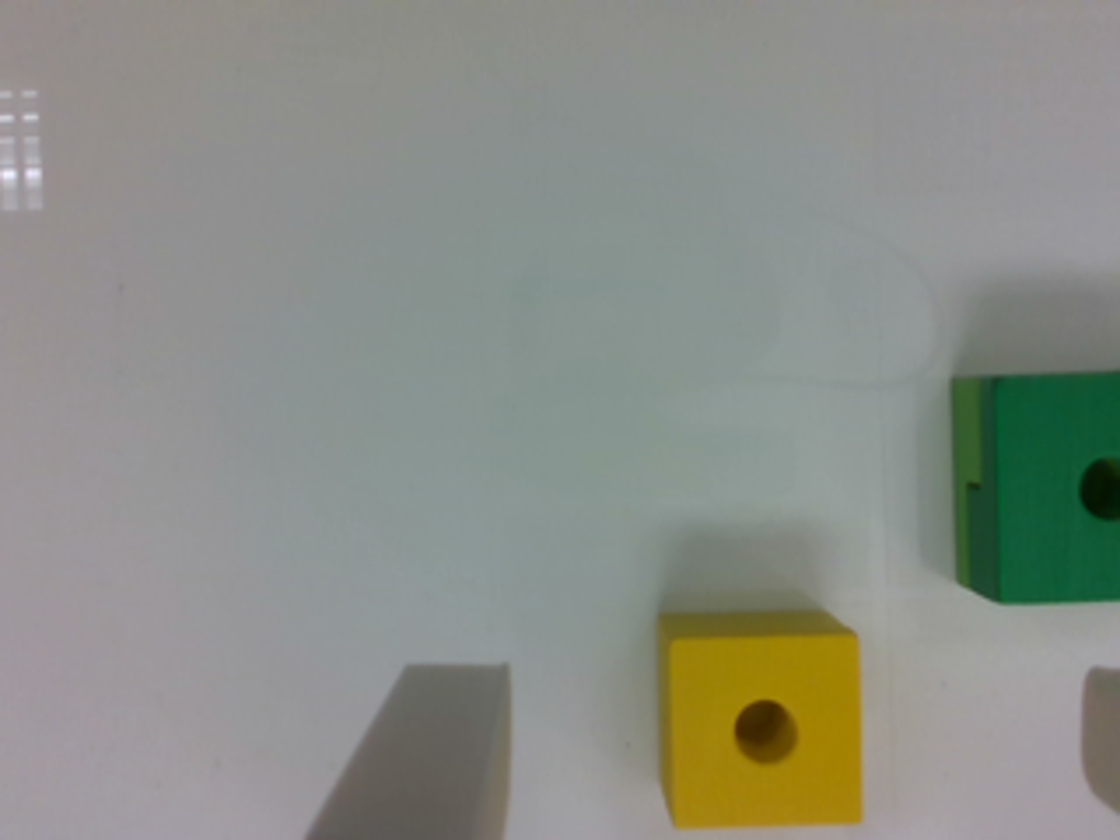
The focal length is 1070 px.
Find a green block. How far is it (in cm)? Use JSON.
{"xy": [1044, 484], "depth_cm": 26.4}
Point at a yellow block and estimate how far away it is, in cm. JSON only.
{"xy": [761, 740], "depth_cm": 27.4}
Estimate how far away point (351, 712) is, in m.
0.295
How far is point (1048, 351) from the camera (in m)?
0.293
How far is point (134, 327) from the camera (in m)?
0.290
